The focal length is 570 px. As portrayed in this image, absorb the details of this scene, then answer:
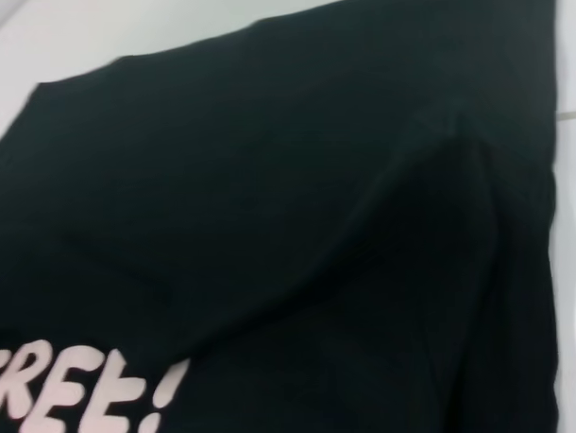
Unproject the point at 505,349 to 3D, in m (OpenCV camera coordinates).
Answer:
(0.088, 0.054, 0.234)

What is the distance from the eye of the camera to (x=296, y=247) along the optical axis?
0.318 m

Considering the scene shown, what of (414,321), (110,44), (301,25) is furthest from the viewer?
(110,44)

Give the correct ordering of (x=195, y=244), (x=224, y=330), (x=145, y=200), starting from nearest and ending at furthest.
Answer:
(x=224, y=330) < (x=195, y=244) < (x=145, y=200)

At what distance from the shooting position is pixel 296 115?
15.96 inches

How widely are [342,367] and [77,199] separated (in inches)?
11.18

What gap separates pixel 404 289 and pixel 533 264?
57mm

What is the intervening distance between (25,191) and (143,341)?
248 millimetres

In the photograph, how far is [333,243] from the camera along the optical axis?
0.983ft

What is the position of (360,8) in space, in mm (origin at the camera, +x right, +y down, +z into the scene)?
(59, -170, 470)

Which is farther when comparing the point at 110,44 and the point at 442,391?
the point at 110,44

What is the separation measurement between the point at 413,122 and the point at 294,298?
133 mm

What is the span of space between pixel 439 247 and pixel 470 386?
69 millimetres

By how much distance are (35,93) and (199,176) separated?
0.347 m

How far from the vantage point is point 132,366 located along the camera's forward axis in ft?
1.014

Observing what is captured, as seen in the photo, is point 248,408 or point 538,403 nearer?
point 538,403

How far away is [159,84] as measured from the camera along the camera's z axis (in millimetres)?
532

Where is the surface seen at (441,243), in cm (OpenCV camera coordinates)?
(7.4, 1.3, 27.8)

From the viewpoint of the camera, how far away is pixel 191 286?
13.02 inches

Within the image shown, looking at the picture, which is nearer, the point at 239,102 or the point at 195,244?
the point at 195,244

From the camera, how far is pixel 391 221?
29.8cm

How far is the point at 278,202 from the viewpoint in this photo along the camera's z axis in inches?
13.80

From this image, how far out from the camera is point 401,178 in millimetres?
314
